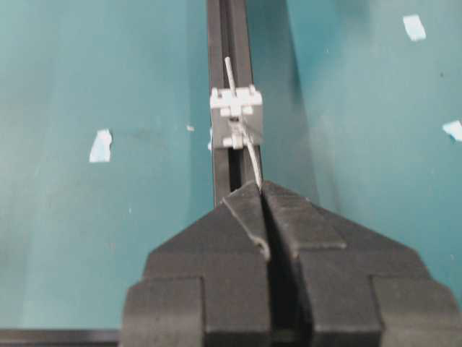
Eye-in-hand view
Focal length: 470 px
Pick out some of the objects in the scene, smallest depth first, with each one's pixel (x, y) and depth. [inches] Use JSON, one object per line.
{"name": "black aluminum rail", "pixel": [227, 25], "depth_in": 9.1}
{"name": "white tape piece", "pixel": [453, 129], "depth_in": 9.3}
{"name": "white tape piece", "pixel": [100, 150], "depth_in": 9.4}
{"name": "white tape piece", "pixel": [413, 27], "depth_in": 10.7}

